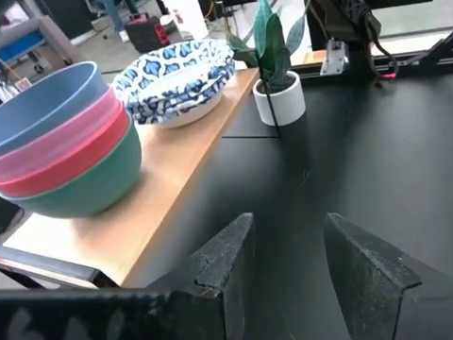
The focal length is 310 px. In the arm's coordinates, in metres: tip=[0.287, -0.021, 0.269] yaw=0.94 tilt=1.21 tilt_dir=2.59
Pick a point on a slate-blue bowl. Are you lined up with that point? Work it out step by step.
Slate-blue bowl: at (27, 94)
Where the gripper would land if it went straight down: below the picture
Offset right in the picture ~ -0.290 m
Offset up in the picture ~ 0.253 m
Picture right, in the arm's axes = (cos(yaw), sin(yaw)) = (cos(0.94), sin(0.94)) = (0.590, 0.808)
Picture up, in the arm's axes = (-sin(yaw), cos(yaw)) = (-0.808, 0.590)
Move = offset right * picture right + offset up * picture up = -0.290 * (0.590, 0.808) + 0.253 * (-0.808, 0.590) = (-0.376, -0.085) m
Target = tip + move = (0.287, -0.021) + (-0.376, -0.085) = (-0.089, -0.106) m
Distance to move = sqrt((-0.376)**2 + (-0.085)**2) = 0.385 m
Lined up (within 0.02 m)? 0.385 >= 0.02, so no
